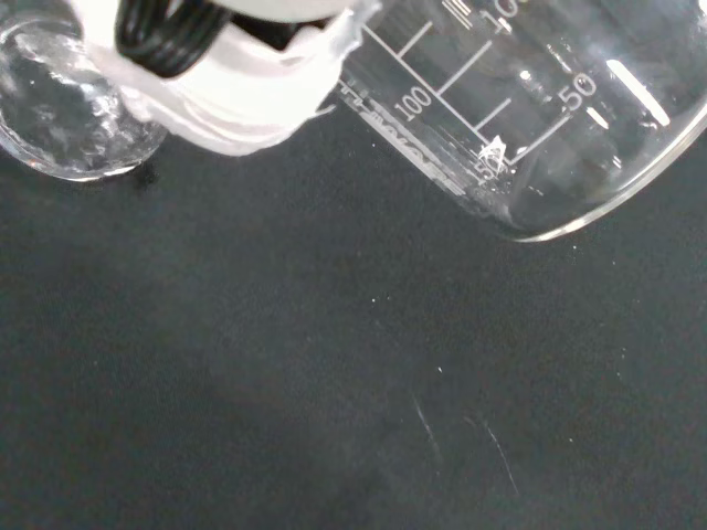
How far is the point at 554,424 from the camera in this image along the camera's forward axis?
31.2 cm

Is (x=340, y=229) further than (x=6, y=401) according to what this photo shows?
Yes

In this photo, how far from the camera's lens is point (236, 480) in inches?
8.97

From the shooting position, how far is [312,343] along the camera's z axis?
0.847 ft

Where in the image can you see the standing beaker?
(60, 105)

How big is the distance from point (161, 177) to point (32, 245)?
2.01 inches

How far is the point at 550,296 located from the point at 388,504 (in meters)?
0.139

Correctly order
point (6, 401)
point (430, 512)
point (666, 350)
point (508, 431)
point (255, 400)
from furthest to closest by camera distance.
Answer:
point (666, 350), point (508, 431), point (430, 512), point (255, 400), point (6, 401)

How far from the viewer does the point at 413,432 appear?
10.65 inches

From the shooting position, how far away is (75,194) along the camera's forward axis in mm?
228

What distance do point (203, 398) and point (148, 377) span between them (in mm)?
20

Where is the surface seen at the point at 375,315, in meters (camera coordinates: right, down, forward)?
(0.008, 0.020, 0.278)

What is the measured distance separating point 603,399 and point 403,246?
13.1cm

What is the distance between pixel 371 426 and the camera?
26.1 cm

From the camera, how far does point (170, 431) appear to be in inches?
8.72

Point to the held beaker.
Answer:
[530, 122]

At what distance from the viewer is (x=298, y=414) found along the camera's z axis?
247 millimetres

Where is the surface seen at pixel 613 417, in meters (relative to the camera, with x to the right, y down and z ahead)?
(0.126, 0.075, 0.334)

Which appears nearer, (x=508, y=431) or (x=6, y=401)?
(x=6, y=401)
